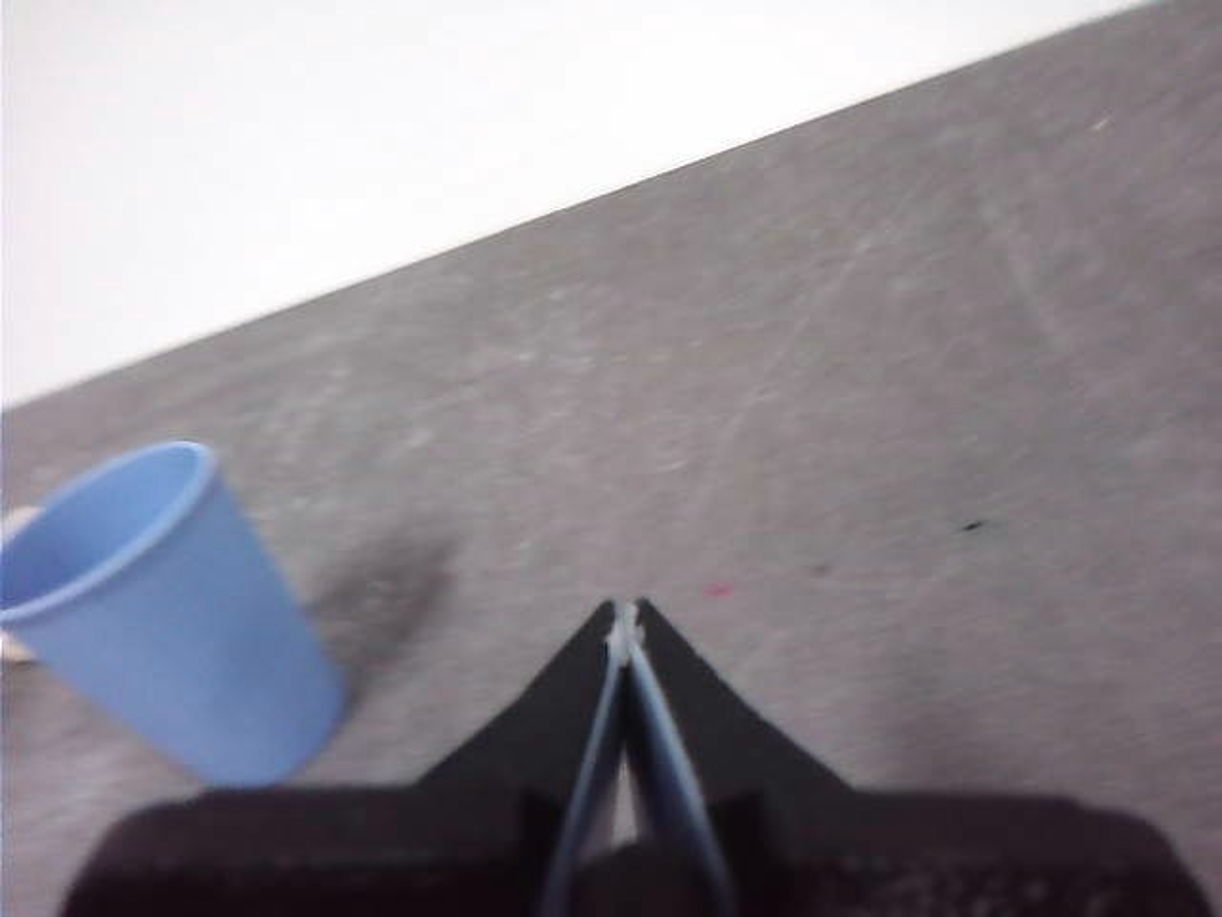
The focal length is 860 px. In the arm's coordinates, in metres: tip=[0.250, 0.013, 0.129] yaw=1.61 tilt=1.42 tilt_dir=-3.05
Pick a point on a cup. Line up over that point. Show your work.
Cup: pixel (161, 610)
Going straight down, the gripper lands: below the image
Gap right in the image ≈ -0.154 m
Gap up in the image ≈ 0.094 m
Image right, in the arm's axes = (cos(yaw), sin(yaw)) = (cos(1.61), sin(1.61)) = (-0.039, 0.999)
Image up, in the arm's axes = (-sin(yaw), cos(yaw)) = (-0.999, -0.039)
Move = gap right × image right + gap up × image up = -0.154 × (-0.039, 0.999) + 0.094 × (-0.999, -0.039) = (-0.088, -0.158) m
Target = tip + move = (0.250, 0.013) + (-0.088, -0.158) = (0.162, -0.145) m
Length of the move = √((-0.088)² + (-0.158)²) = 0.181 m
Lined up before moving (within 0.02 m)? 0.181 ≥ 0.02, so no
